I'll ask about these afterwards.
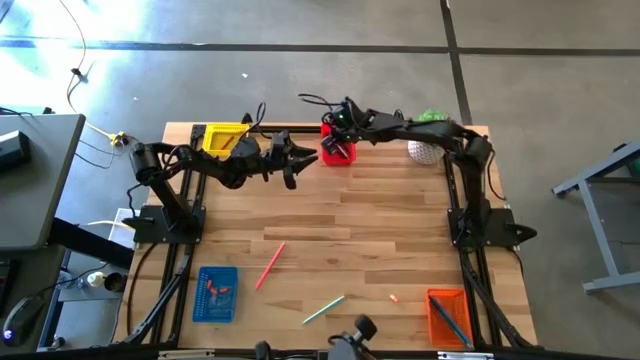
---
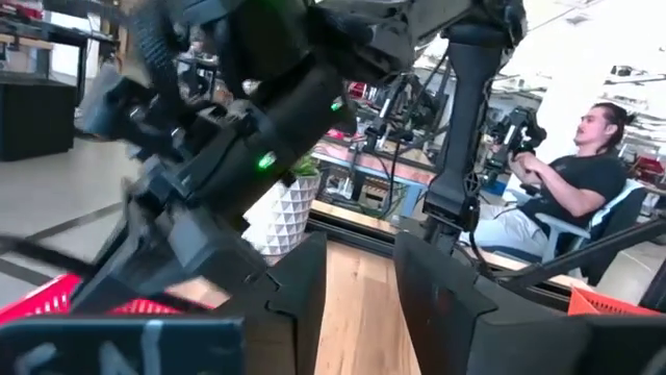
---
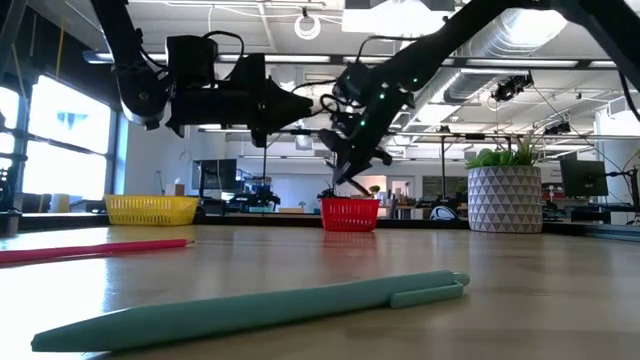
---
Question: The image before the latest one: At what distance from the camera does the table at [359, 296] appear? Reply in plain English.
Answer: Roughly 0.456 m.

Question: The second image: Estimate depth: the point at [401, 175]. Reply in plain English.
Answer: 1.615 m from the camera.

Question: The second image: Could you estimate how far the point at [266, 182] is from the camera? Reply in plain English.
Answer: The point at [266, 182] sits about 0.190 m away.

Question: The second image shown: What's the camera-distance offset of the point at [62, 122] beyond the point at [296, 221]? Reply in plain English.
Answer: 2.223 m behind.

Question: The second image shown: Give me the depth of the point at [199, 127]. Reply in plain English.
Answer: 0.177 m or so.

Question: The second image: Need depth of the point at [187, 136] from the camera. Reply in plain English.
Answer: 0.176 m from the camera.

